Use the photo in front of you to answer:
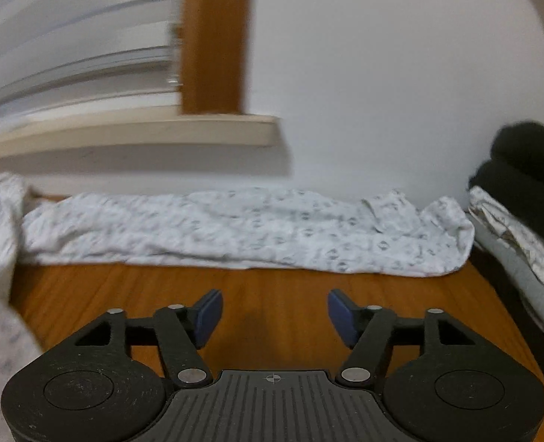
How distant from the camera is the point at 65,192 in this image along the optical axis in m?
0.38

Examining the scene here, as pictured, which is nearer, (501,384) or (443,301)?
(501,384)

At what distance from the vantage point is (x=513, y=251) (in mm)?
232

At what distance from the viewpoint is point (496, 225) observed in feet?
0.86

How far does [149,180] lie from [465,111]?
44.0cm

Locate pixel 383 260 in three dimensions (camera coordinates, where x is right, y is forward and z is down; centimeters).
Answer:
(10.8, 25.8, 3.8)

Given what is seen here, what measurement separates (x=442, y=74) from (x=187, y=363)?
382mm

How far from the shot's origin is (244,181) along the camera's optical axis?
0.36 m

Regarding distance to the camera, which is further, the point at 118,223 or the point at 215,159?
the point at 215,159

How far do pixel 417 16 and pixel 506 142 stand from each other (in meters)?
0.20

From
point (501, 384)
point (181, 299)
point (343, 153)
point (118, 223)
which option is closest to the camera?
point (501, 384)

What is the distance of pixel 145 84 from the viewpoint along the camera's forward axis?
382mm

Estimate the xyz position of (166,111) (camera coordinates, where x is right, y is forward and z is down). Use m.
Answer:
(-0.143, 0.346, -0.149)

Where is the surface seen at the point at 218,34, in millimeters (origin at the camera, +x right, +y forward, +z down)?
(-61, 262, -208)

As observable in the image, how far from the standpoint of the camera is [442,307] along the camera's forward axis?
8.60 inches

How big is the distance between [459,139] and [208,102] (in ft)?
1.06

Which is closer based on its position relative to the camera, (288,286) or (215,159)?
(288,286)

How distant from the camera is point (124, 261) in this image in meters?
0.25

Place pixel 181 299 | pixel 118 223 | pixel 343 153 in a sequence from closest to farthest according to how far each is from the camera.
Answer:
pixel 181 299 → pixel 118 223 → pixel 343 153

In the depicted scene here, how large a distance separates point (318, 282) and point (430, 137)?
0.24 meters

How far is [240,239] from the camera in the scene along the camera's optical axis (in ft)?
0.88

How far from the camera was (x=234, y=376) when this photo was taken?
0.06 meters

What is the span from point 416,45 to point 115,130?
0.38 m
